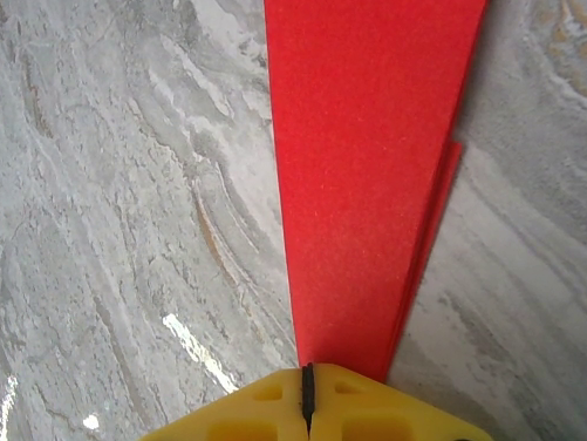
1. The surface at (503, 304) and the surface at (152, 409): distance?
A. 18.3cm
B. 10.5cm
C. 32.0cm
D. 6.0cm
B
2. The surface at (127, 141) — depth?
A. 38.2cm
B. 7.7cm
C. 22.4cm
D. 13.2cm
D
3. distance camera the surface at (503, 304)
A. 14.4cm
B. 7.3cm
B
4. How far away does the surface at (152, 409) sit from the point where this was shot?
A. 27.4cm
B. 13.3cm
B
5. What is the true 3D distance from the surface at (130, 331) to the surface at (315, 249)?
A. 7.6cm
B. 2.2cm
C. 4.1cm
A
